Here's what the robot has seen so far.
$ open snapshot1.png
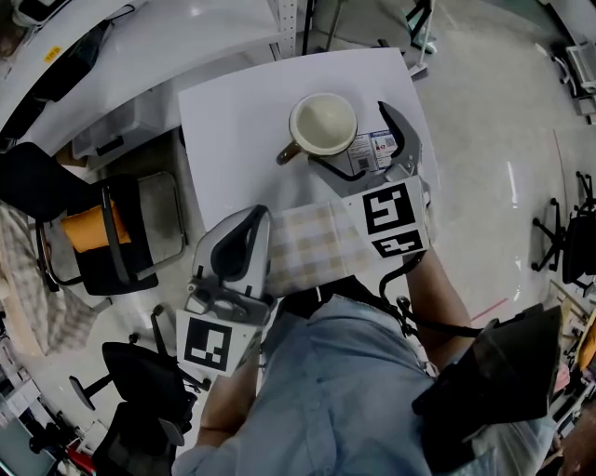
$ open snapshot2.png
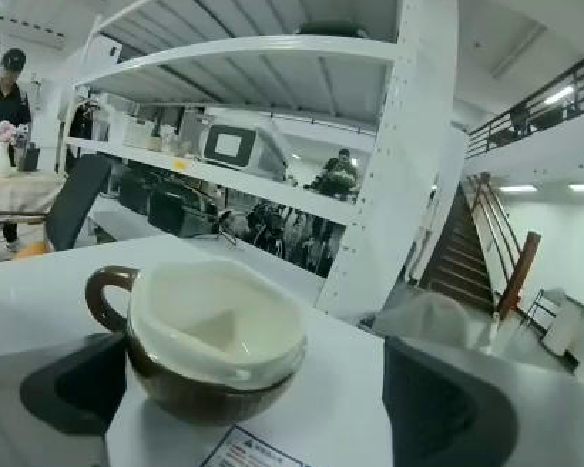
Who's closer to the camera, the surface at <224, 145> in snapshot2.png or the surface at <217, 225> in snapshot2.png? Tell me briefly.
Closer: the surface at <224, 145> in snapshot2.png

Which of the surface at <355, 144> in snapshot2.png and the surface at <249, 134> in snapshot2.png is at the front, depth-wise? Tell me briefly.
The surface at <249, 134> in snapshot2.png is closest.

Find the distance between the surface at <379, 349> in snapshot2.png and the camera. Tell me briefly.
Somewhere near 22.1 centimetres.

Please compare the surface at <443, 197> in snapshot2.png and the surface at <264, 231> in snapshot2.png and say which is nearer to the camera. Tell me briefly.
Going with the surface at <264, 231> in snapshot2.png.

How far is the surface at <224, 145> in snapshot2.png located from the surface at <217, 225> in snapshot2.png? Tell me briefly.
Best guess: 52.5 centimetres.

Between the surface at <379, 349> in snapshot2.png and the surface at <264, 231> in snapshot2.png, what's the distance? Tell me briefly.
126.6 centimetres

